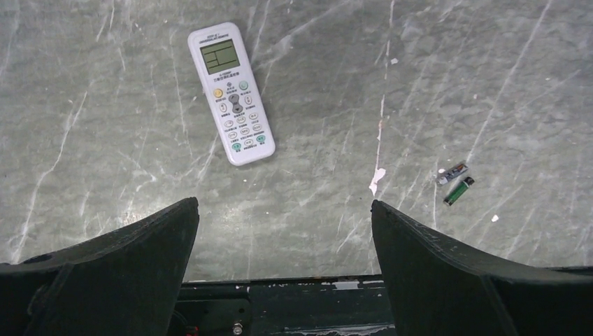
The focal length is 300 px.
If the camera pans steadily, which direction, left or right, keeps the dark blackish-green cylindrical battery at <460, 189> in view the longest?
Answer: right
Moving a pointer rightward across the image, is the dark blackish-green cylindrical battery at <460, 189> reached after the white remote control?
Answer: yes
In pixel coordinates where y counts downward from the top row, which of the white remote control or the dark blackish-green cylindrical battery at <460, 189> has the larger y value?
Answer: the dark blackish-green cylindrical battery
